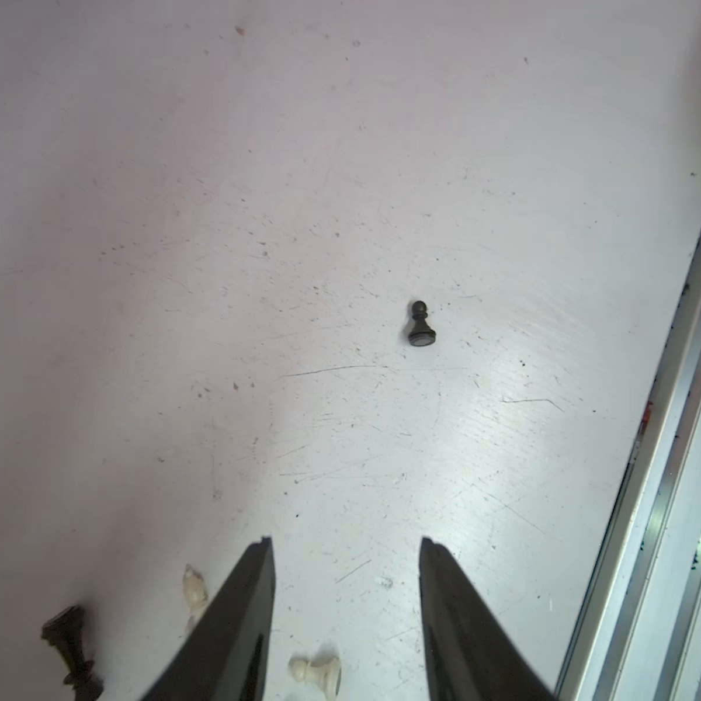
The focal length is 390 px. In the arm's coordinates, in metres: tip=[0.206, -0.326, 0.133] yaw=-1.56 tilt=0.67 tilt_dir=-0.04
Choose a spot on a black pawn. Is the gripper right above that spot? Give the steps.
Black pawn: pixel (420, 337)
Spot straight below the gripper: (334, 489)
Gap right in the image ≈ 0.048 m
Gap up in the image ≈ 0.076 m
Image right, in the arm's axes = (cos(yaw), sin(yaw)) = (cos(-1.56), sin(-1.56)) = (0.011, -1.000)
Image up, in the arm's axes = (-sin(yaw), cos(yaw)) = (1.000, 0.011)
Move = gap right × image right + gap up × image up = 0.048 × (0.011, -1.000) + 0.076 × (1.000, 0.011) = (0.077, -0.047) m
New position = tip + move = (0.206, -0.326) + (0.077, -0.047) = (0.283, -0.373) m
Length of the move = √(0.077² + (-0.047)²) = 0.090 m
Lined up (within 0.02 m)? 0.090 ≥ 0.02, so no
